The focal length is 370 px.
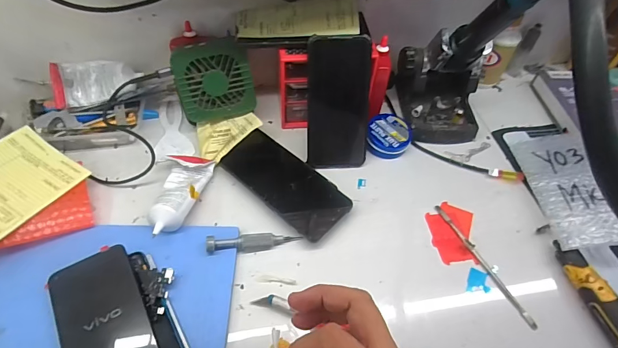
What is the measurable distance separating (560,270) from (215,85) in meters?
0.470

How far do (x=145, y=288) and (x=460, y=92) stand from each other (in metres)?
0.476

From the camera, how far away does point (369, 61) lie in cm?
45.2

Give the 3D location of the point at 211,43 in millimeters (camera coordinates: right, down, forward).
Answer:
(-125, -166, 470)

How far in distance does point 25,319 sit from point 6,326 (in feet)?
0.052

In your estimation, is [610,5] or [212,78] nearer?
[212,78]

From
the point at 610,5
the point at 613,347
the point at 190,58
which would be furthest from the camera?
the point at 610,5

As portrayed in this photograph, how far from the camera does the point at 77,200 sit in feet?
1.385

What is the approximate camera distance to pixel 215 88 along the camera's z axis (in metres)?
0.489

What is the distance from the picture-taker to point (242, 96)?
503mm

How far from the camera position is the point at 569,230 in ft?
1.387

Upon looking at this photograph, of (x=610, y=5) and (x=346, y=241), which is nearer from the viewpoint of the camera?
(x=346, y=241)

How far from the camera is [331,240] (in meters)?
0.428

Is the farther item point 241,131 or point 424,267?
point 241,131

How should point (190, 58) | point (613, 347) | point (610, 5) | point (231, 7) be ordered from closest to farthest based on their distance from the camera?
point (613, 347)
point (190, 58)
point (231, 7)
point (610, 5)

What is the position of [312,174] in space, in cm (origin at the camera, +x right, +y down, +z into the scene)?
(0.5, 0.1, 46.9)

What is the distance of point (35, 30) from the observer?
487 millimetres

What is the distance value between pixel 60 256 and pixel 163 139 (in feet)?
0.634

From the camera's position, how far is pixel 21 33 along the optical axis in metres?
0.485

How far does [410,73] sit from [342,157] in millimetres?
158

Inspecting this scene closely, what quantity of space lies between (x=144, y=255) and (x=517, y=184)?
46.8cm

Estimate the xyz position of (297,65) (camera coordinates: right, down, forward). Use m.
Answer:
(-0.015, -0.141, 0.481)

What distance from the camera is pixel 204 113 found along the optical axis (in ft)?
1.647
